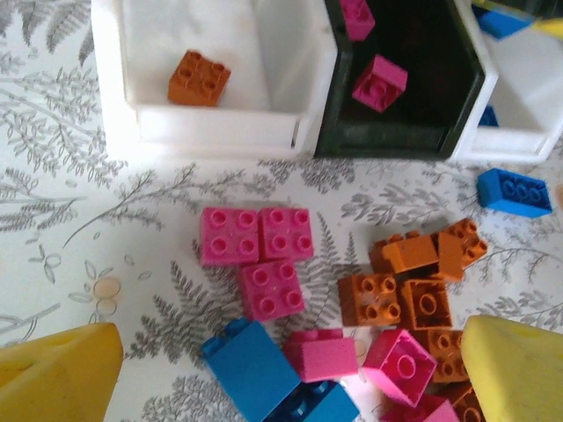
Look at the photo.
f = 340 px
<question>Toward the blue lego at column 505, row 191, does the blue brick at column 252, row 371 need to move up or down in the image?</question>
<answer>up</answer>
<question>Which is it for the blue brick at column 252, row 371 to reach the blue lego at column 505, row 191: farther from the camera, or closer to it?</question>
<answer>farther</answer>
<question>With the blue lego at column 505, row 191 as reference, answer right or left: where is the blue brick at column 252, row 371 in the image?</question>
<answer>left</answer>
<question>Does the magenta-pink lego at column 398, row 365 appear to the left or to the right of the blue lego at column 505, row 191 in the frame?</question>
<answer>left</answer>
